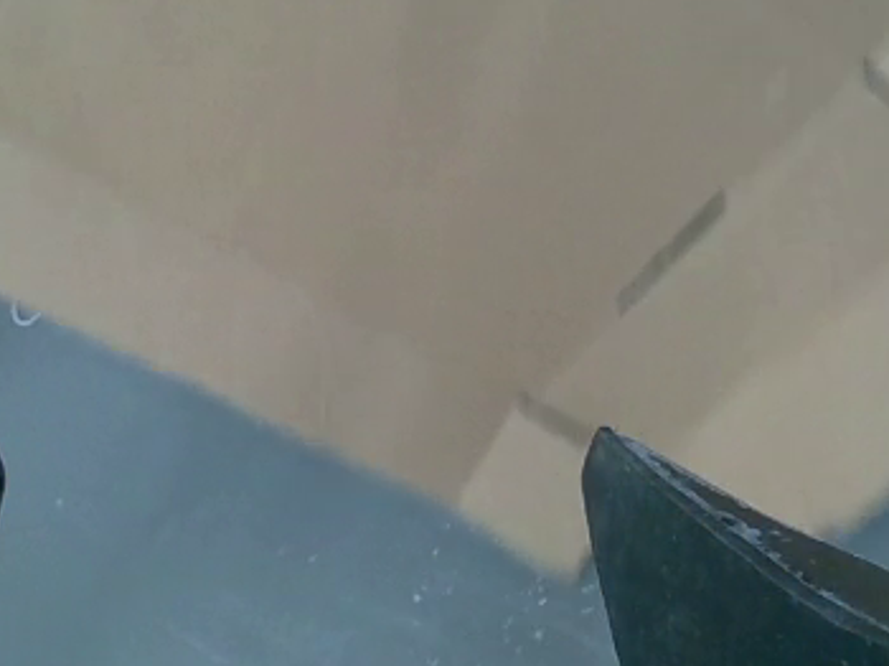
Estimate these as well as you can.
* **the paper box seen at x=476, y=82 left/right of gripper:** Right
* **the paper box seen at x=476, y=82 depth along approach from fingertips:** 0.174m
